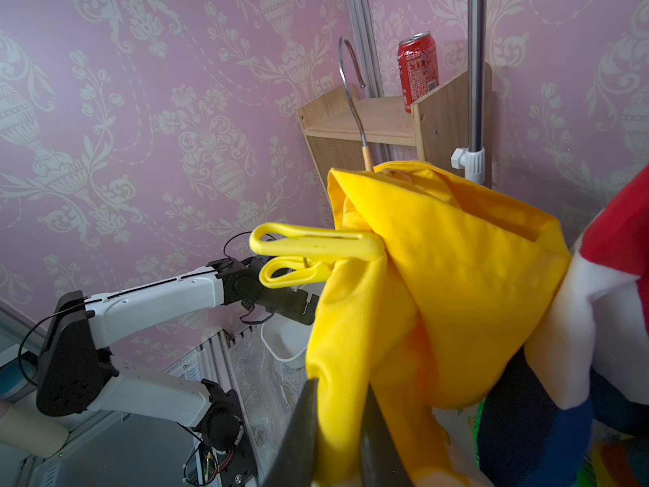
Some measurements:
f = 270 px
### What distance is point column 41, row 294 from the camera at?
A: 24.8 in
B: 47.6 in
A

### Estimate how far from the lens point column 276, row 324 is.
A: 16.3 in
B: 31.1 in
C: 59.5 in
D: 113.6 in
B

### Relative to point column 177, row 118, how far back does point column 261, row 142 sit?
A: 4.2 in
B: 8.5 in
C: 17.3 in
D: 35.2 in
A

